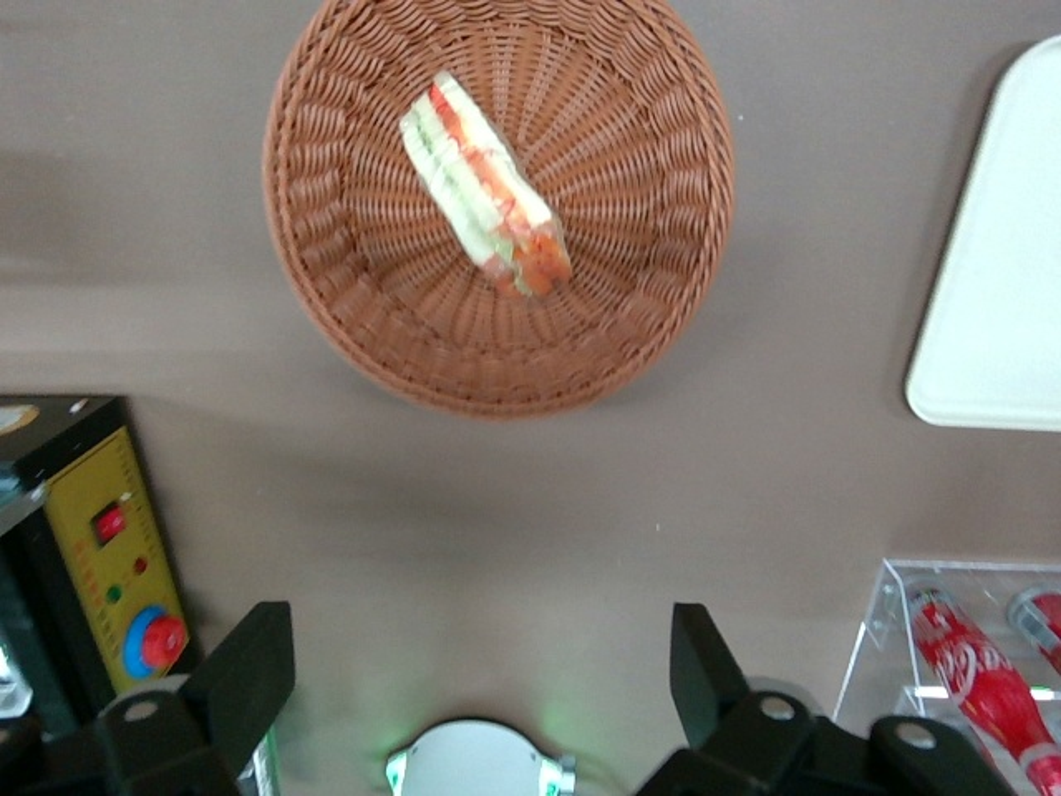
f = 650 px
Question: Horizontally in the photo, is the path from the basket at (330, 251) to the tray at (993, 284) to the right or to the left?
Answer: Right

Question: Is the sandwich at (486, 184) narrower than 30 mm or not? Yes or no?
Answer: No

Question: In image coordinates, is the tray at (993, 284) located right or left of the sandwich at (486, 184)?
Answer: Right

